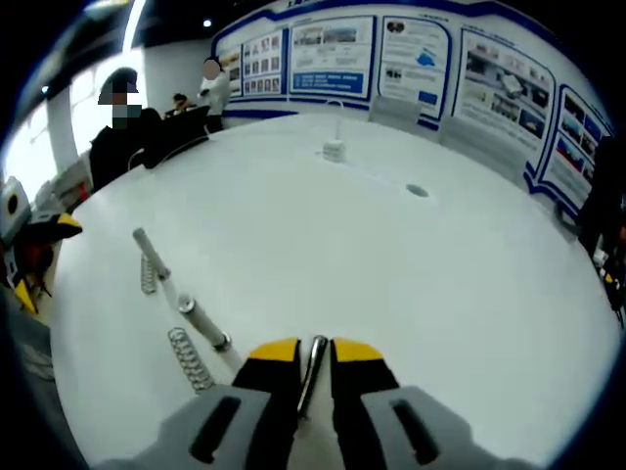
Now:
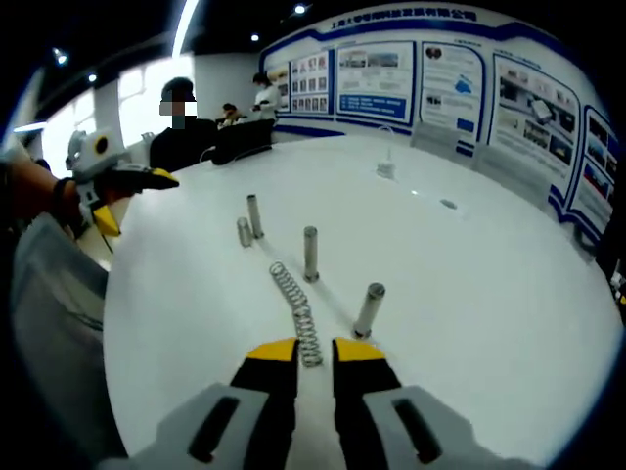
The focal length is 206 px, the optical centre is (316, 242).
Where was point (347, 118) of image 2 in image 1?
[301, 97]
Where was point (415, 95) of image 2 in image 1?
[373, 69]
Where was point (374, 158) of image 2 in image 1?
[321, 138]
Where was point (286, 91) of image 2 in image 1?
[237, 75]
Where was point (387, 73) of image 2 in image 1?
[344, 49]
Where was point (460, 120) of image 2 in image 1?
[422, 93]
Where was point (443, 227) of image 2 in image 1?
[410, 227]
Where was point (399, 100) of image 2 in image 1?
[356, 75]
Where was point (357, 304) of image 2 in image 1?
hidden
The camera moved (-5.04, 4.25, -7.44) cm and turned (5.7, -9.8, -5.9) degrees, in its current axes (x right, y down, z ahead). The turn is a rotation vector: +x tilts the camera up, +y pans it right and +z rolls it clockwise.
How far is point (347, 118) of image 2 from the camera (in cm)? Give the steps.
Match in image 1: (301, 97)
Lens distortion: too large to triangulate
Estimated depth ≈ 242.9 cm
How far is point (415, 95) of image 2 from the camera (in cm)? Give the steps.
Match in image 1: (373, 69)
Lens distortion: too large to triangulate
Estimated depth ≈ 155.7 cm
